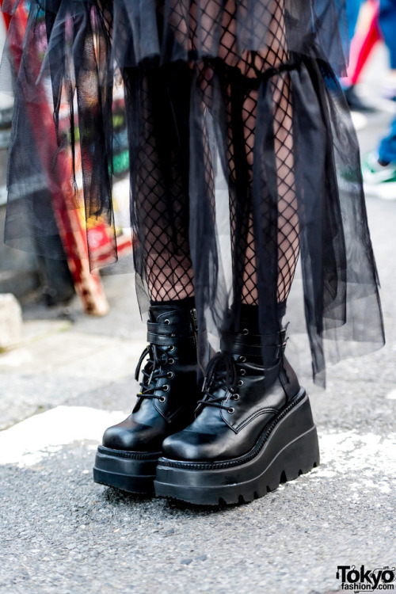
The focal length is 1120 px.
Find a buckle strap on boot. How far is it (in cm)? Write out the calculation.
Location: (254, 344)
Edge pixels: (220, 344), (285, 344)
Apparent span = 285 - 220 = 65 px
Physical span: about 8.5 cm
Depth = focal length * physical span / apparent span = 1120 * 8.5 / 65 = 146.5 cm
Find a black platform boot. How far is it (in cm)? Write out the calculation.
Location: (154, 403)
Edge pixels: (122, 489), (188, 310)
Apparent span = sqrt((188 - 122)^2 + (489 - 310)^2) = 191 px
Physical span: about 25.8 cm
Depth = focal length * physical span / apparent span = 1120 * 25.8 / 191 = 151.3 cm
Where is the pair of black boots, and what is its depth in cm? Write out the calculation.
Location: (211, 419)
Edge pixels: (98, 447), (307, 398)
Apparent span = sqrt((307 - 98)^2 + (447 - 398)^2) = 215 px
Physical span: about 28.3 cm
Depth = focal length * physical span / apparent span = 1120 * 28.3 / 215 = 147.4 cm
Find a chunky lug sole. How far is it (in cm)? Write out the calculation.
Location: (251, 467)
Edge pixels: (159, 496), (316, 434)
Apparent span = sqrt((316 - 159)^2 + (496 - 434)^2) = 169 px
Physical span: about 21.9 cm
Depth = focal length * physical span / apparent span = 1120 * 21.9 / 169 = 145.1 cm
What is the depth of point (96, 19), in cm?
149.1
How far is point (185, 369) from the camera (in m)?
1.518
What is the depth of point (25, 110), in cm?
153.0
